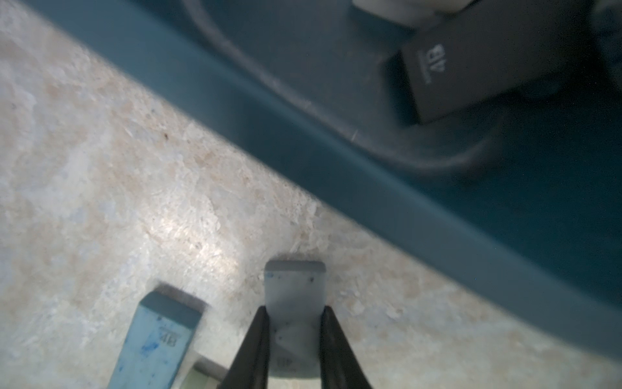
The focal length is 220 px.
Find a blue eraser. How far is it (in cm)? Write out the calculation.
Pixel: (160, 333)
Opposite edges: (126, 337), (182, 360)
Size in the image = √((182 - 126)² + (360 - 337)²) = 61 px
True size ≈ 2.4 cm
Distance from the camera = focal length · true size / size in the image = 220 · 2.4 / 61 = 8.7 cm
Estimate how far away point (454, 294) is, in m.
0.096
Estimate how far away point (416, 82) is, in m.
0.071
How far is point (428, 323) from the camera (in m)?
0.098
